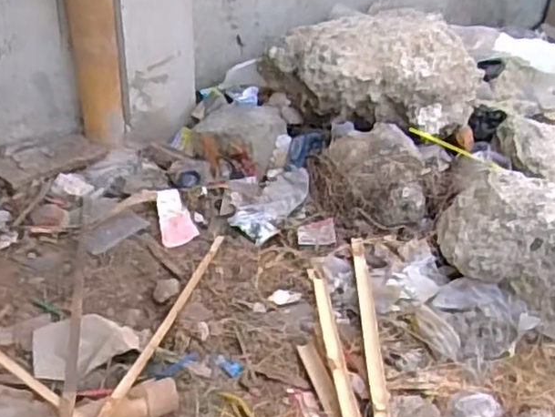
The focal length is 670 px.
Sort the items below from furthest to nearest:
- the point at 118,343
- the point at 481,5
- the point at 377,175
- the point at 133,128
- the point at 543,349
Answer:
the point at 481,5, the point at 133,128, the point at 377,175, the point at 543,349, the point at 118,343

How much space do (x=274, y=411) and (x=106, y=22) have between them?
826 mm

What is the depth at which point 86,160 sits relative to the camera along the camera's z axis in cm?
141.9

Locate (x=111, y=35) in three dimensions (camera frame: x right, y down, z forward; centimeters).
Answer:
(-33.1, -34.5, 136.5)

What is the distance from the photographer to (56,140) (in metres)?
1.467

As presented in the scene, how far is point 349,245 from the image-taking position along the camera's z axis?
1251 mm

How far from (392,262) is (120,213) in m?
0.523

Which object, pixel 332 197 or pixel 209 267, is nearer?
pixel 209 267

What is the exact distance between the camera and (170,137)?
156.2 centimetres

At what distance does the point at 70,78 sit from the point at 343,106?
577 mm

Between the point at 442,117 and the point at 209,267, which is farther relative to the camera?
the point at 442,117

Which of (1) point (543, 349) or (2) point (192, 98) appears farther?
(2) point (192, 98)

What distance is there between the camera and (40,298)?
3.789ft

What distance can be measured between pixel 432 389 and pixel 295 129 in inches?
26.86

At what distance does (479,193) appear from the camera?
1.231m

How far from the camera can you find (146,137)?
1.531m

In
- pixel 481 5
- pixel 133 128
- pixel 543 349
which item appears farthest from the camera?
pixel 481 5

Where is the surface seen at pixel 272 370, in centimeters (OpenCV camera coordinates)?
(-0.8, 25.1, 103.5)

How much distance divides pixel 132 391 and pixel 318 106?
2.373 feet

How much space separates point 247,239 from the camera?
1.282 m

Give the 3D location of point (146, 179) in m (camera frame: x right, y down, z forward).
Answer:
(-0.273, -0.059, 1.408)

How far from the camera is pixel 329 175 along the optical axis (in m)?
1.345

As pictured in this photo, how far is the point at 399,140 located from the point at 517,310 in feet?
1.362
